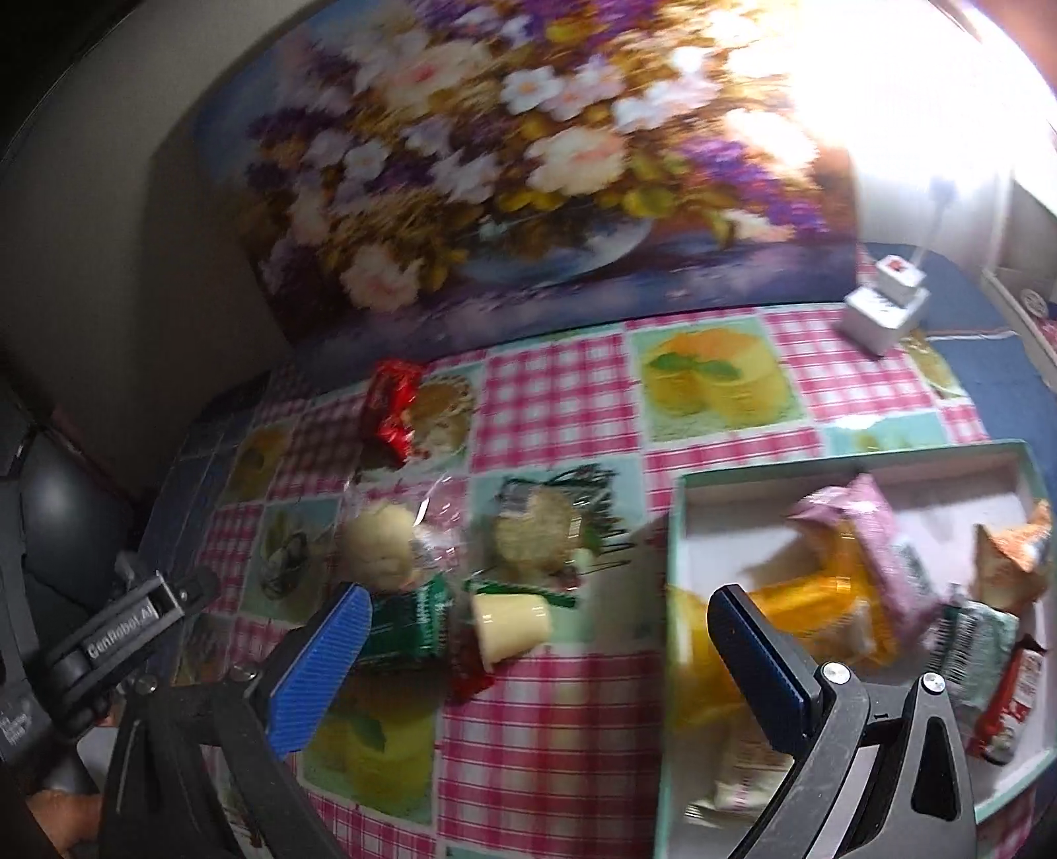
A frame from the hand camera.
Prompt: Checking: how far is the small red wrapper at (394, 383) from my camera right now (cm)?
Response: 30.3

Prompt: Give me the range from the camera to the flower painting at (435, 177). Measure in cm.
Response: 26.5

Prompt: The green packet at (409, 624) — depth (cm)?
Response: 20.4

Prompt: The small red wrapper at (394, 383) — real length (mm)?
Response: 77

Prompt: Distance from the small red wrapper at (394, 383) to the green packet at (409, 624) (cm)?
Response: 18.6

